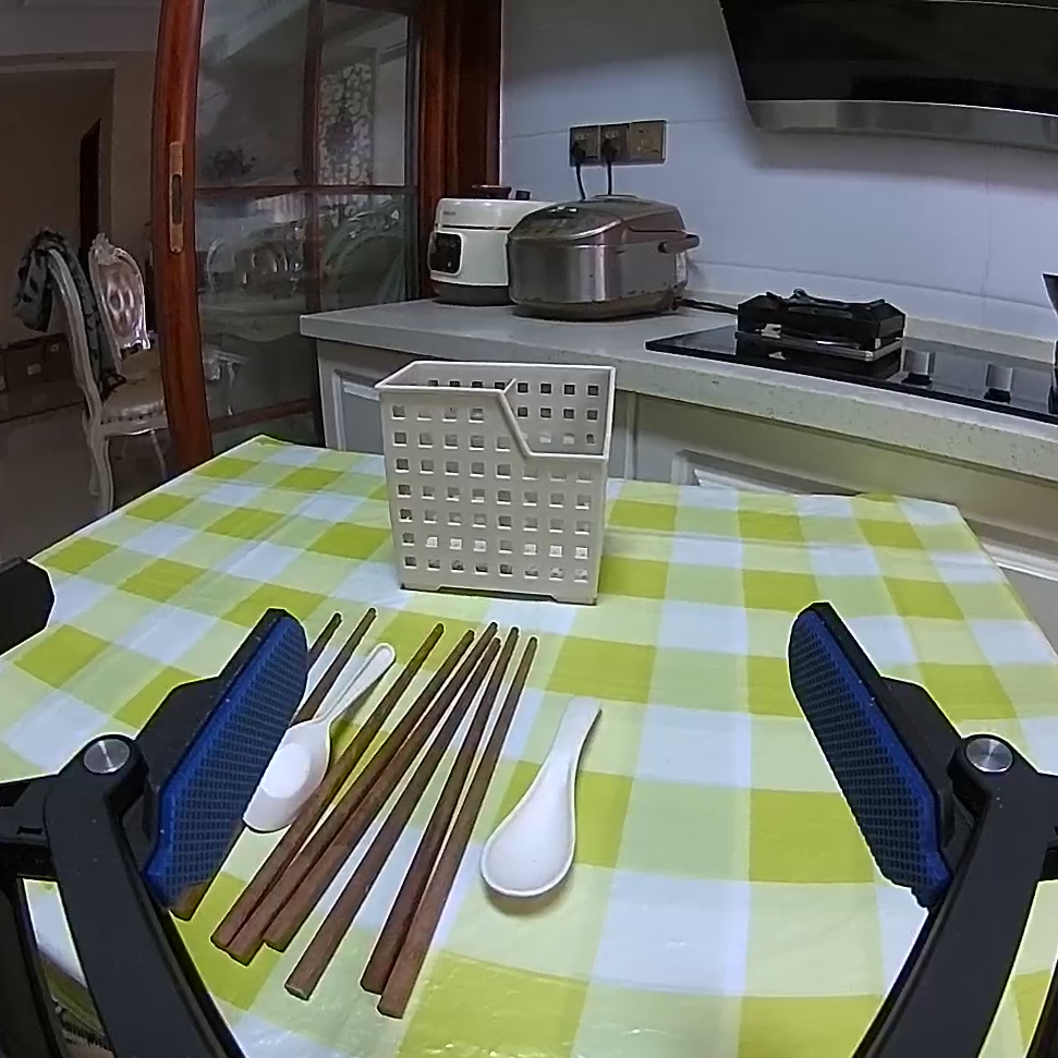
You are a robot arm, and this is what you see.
Q: Can you estimate how wide the white perforated utensil basket at x=493, y=453 actually is (mm)? Format: JSON
A: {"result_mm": 144}
Q: What is the depth value of the yellow-green checked cloth at x=722, y=940 (mm)? Format: JSON
A: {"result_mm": 202}
Q: Which object has the greater depth, the white perforated utensil basket at x=493, y=453 or the wide white spoon at x=305, y=749? Format: JSON
A: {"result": "white perforated utensil basket"}
